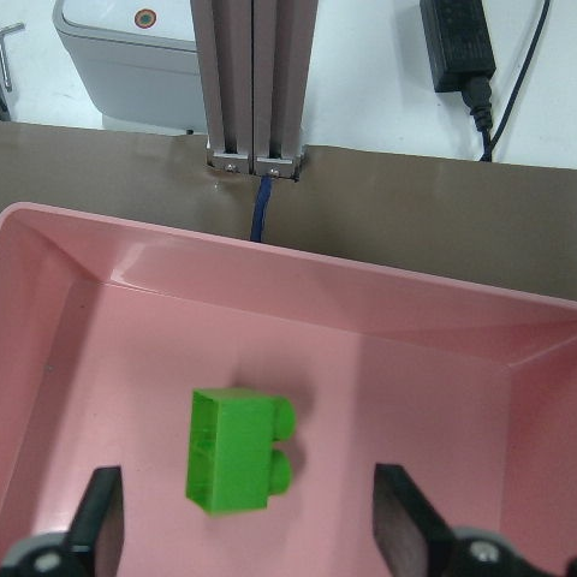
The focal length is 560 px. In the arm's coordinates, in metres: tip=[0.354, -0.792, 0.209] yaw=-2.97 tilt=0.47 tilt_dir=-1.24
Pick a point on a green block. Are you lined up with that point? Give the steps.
Green block: pixel (236, 469)
Spot straight below the gripper: (254, 497)
Error right in the image ≈ -0.010 m
Error up in the image ≈ 0.015 m
Image right, in the arm's axes = (cos(yaw), sin(yaw)) = (cos(-2.97), sin(-2.97)) = (-0.985, -0.171)
Image up, in the arm's axes = (-sin(yaw), cos(yaw)) = (0.171, -0.985)
Move = error right × image right + error up × image up = -0.010 × (-0.985, -0.171) + 0.015 × (0.171, -0.985) = (0.012, -0.013) m
Target = tip + move = (0.354, -0.792) + (0.012, -0.013) = (0.366, -0.805) m
Distance to move = √(0.012² + (-0.013)²) = 0.018 m
Lined up (within 0.02 m)? 0.018 < 0.02, so yes
